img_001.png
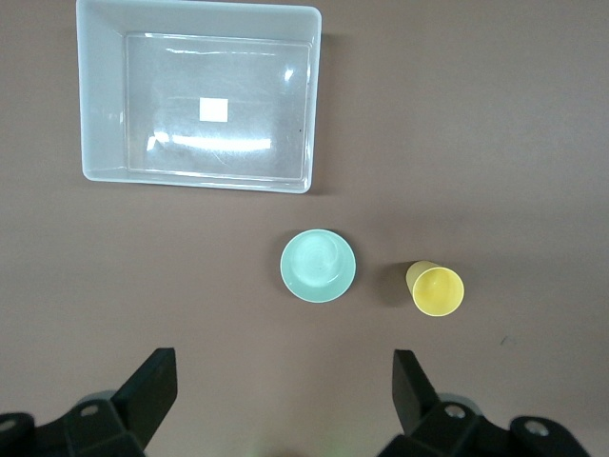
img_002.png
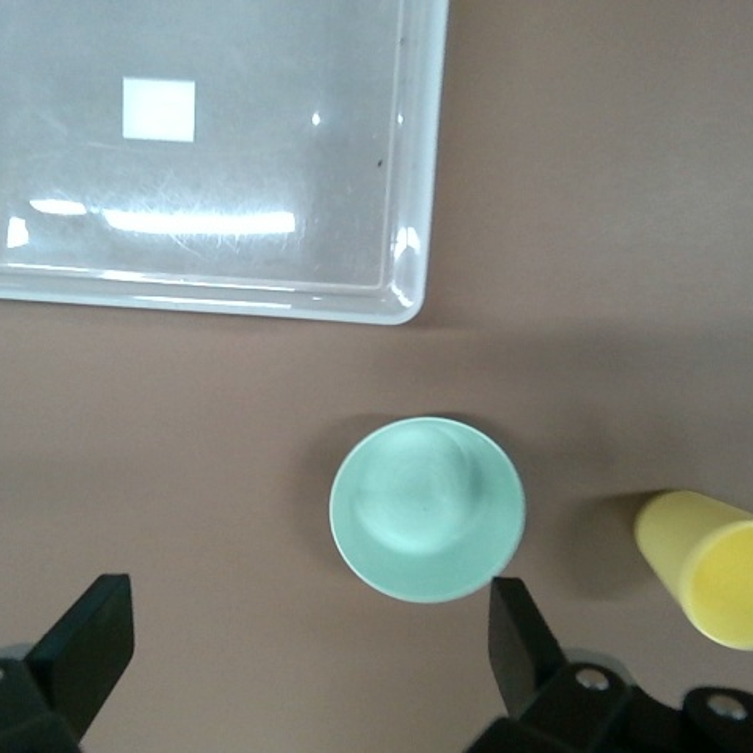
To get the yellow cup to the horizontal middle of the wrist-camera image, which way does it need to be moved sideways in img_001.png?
left
